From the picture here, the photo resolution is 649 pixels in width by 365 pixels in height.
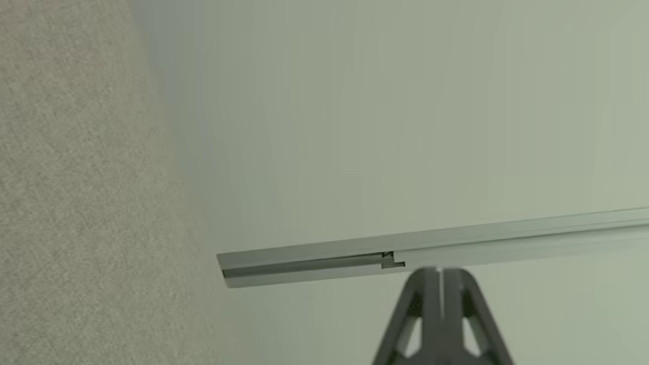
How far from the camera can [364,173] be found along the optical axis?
60.5 centimetres

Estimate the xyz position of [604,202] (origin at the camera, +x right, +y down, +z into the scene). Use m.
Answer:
(0.318, 0.023, 0.584)

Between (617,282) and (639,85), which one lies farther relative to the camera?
(617,282)

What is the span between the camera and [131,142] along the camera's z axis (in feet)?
0.990

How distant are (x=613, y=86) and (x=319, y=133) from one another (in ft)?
1.008

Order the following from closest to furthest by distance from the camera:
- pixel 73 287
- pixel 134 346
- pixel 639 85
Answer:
pixel 73 287 < pixel 134 346 < pixel 639 85

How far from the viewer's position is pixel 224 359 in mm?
383

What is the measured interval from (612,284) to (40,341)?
618mm

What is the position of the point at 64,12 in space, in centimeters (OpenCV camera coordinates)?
(-10.8, -7.1, 26.2)

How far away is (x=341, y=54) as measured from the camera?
21.63 inches

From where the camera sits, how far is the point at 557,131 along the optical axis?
0.549 m

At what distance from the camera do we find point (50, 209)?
9.33 inches

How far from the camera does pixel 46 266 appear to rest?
23.0 cm

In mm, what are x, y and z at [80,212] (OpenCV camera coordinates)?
(-99, 13, 254)

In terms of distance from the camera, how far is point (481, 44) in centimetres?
51.6

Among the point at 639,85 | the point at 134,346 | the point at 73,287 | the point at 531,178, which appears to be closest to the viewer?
the point at 73,287

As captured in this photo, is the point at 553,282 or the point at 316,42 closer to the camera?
the point at 316,42

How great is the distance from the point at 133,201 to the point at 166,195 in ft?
0.118

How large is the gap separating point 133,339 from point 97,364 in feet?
0.093

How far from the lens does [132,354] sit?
0.907 ft

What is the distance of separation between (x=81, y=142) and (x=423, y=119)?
0.363m

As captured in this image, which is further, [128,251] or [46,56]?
[128,251]

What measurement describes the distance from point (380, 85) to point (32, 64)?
1.178 feet
